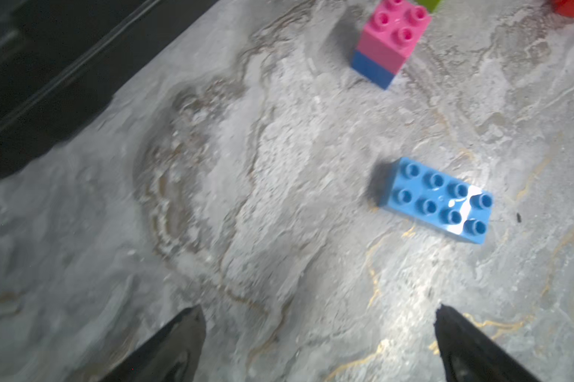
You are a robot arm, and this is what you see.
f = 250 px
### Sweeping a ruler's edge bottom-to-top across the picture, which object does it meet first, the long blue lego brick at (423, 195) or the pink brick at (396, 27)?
The long blue lego brick.

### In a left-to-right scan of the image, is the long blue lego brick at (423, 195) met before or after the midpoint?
After.

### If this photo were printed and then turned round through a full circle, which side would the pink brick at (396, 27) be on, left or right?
Right.

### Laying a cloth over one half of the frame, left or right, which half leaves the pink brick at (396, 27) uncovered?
Left.

